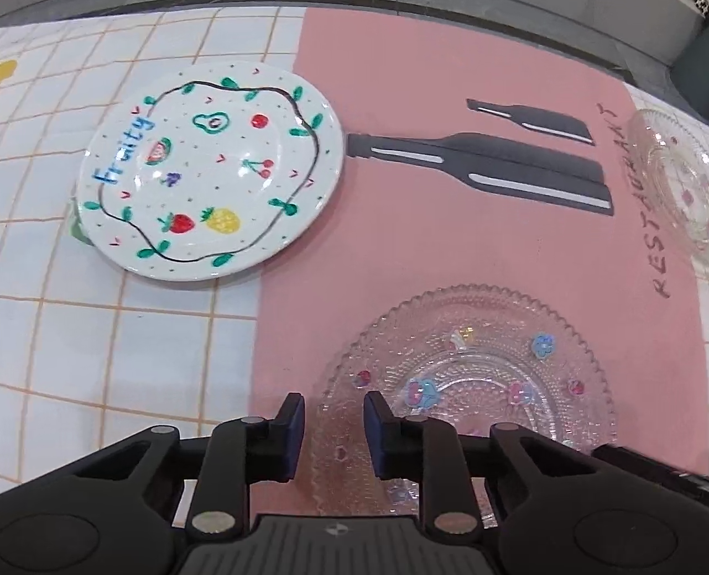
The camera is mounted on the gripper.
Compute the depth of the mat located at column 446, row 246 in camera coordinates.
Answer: Around 8.2 inches.
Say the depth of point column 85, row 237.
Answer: Around 7.4 inches.
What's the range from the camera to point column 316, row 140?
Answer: Around 8.3 inches.
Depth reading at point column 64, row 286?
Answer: Around 7.0 inches.
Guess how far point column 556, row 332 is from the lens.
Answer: Around 7.8 inches.
